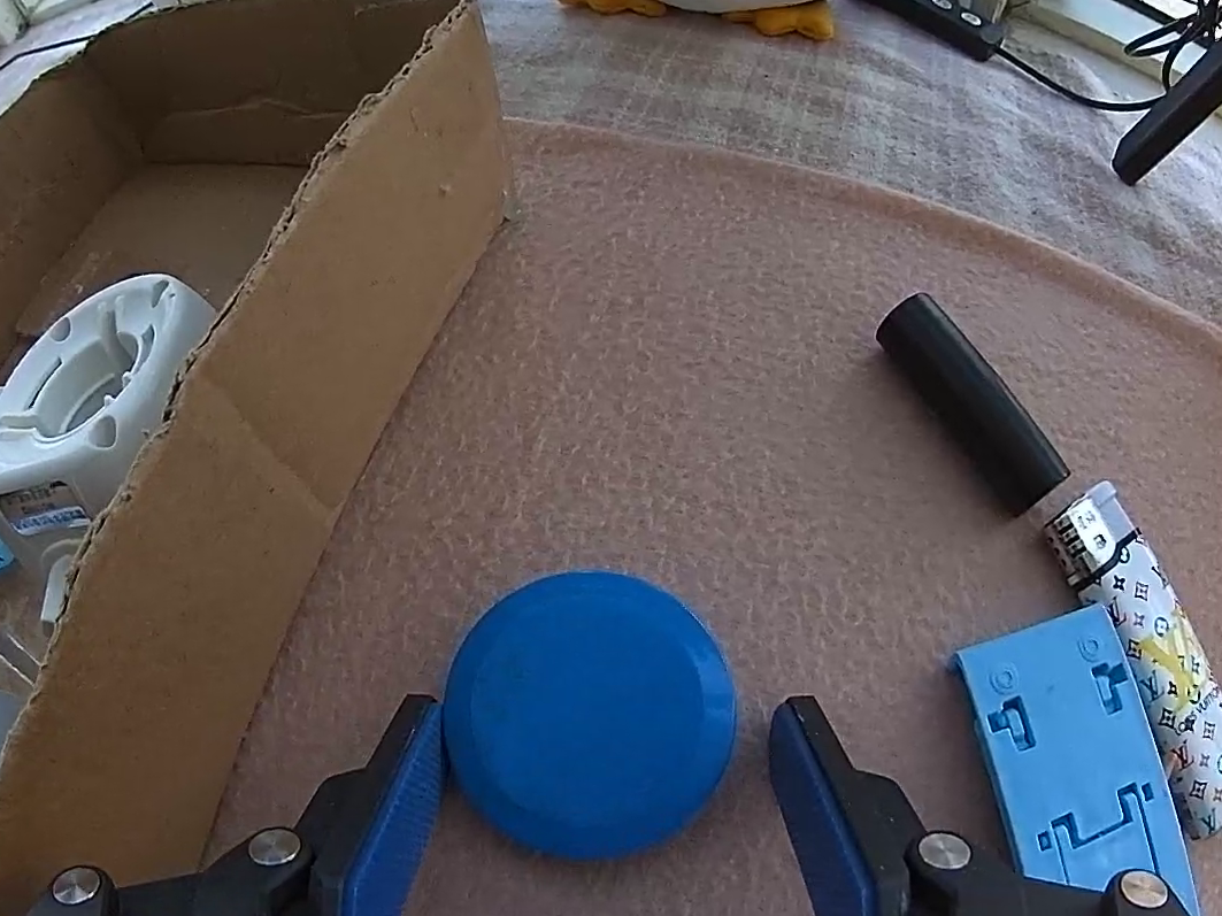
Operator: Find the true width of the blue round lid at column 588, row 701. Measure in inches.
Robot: 1.9 in
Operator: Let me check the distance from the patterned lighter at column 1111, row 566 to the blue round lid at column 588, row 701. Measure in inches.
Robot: 4.4 in
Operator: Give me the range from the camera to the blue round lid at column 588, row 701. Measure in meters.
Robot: 0.115 m
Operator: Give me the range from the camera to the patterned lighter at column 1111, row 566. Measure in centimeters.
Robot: 12.1 cm
